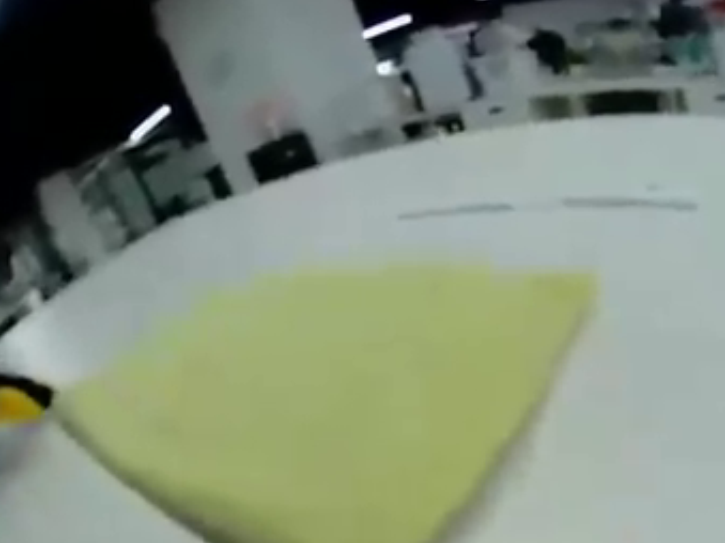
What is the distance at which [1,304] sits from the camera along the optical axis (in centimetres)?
428.1

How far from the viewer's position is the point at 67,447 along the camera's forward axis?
267 millimetres

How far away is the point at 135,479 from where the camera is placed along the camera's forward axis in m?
0.20

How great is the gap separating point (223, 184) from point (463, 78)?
6.901ft

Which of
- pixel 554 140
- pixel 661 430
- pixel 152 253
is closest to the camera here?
pixel 661 430

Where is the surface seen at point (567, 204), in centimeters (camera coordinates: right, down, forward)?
(18.2, -6.8, 37.1)

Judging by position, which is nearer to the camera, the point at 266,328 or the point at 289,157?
the point at 266,328

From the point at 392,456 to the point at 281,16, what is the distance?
3159mm

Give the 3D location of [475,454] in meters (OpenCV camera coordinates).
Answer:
(0.039, 0.060, 0.139)

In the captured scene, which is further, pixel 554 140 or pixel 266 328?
pixel 554 140

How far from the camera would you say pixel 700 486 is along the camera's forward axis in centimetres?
10.1

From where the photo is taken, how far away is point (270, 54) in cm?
268.3

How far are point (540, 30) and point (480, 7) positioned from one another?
835 millimetres

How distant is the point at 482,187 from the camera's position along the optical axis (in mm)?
508

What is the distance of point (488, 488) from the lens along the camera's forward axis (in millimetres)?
133

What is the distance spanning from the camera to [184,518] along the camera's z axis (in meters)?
0.16

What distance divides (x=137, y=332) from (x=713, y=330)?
51.1cm

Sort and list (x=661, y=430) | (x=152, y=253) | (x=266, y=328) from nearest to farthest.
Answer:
(x=661, y=430) < (x=266, y=328) < (x=152, y=253)

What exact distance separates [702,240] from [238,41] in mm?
3155

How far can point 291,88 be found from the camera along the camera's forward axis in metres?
2.72

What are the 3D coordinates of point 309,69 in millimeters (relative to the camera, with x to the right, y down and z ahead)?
(-333, -1390, 2811)

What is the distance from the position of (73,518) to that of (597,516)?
0.26 meters

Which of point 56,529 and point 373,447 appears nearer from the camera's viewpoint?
point 373,447
